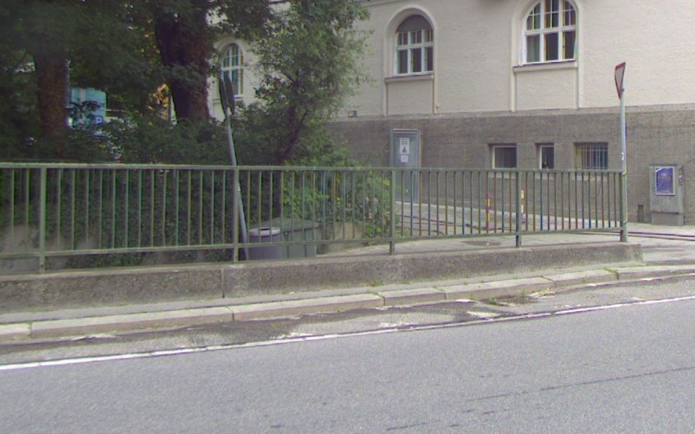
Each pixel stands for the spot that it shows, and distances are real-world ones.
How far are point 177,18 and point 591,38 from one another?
10.5m

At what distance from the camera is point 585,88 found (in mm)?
18627

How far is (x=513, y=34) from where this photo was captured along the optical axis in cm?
2021

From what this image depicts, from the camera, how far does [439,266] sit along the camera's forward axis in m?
8.73

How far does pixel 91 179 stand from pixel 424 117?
458 inches

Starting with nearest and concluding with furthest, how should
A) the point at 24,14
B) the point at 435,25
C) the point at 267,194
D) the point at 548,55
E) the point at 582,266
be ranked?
the point at 582,266
the point at 24,14
the point at 267,194
the point at 548,55
the point at 435,25

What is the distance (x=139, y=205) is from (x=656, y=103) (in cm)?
1214

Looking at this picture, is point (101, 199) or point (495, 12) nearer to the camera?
point (101, 199)

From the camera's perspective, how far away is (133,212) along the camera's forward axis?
13.5 meters

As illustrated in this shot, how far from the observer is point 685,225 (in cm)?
1569

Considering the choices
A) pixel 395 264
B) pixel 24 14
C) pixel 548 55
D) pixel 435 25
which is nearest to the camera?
pixel 395 264

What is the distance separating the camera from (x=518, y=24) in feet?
66.1

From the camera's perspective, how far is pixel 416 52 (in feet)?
75.1

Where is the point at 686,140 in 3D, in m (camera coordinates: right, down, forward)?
(8.18, -1.73, 16.72)

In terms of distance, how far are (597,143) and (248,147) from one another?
906cm

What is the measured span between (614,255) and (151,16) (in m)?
12.1

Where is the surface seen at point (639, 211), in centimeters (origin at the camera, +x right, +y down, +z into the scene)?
(735, -11, 1774)

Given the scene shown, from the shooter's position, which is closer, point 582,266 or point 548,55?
point 582,266

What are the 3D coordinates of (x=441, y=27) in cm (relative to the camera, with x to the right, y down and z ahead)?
(288, -560, 2190)

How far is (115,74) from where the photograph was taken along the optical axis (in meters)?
14.2

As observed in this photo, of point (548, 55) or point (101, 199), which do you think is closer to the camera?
point (101, 199)

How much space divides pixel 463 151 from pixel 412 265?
13314 mm

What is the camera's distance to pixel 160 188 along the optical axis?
45.4 ft
